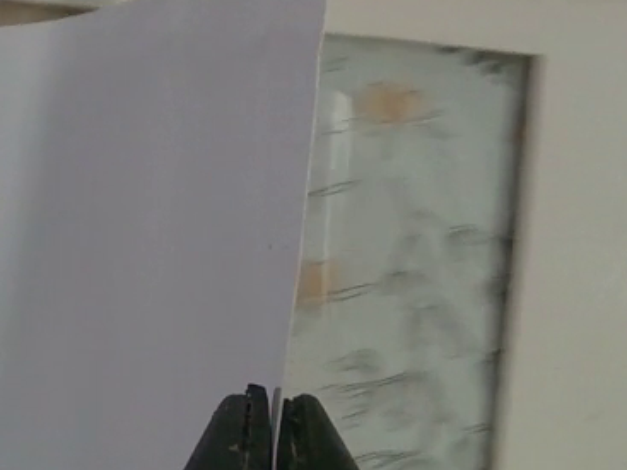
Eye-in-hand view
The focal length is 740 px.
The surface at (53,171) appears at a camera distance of 220 millimetres.
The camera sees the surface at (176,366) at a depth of 209 millimetres.
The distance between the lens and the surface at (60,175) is 219 millimetres.
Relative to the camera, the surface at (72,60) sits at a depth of 224 millimetres.
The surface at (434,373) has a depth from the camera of 214 millimetres.
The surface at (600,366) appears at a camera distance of 213 millimetres.
